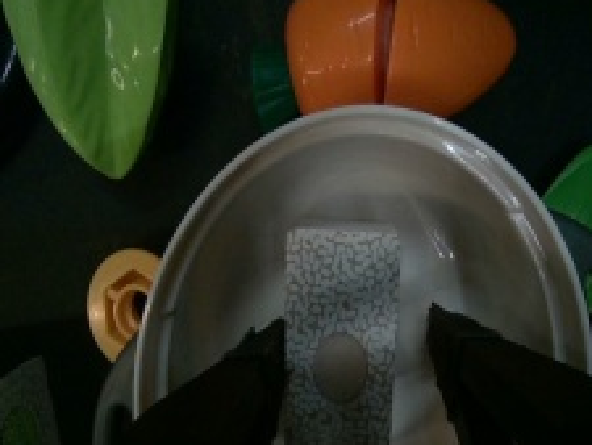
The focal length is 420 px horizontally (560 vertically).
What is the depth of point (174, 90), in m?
0.14
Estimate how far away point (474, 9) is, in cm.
11.2
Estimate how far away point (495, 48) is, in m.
0.12
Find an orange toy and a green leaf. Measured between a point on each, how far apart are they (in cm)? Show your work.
Orange toy: pixel (401, 35), depth ≈ 10.5 cm
Green leaf: pixel (98, 59), depth ≈ 11.1 cm
Offset across the image ≈ 8.1 cm
Depth offset = 11.1 - 10.5 = 0.6 cm
Straight-line distance = √(offset across the image² + depth offset²) = √(8.1² + 0.6²) = 8.1 cm
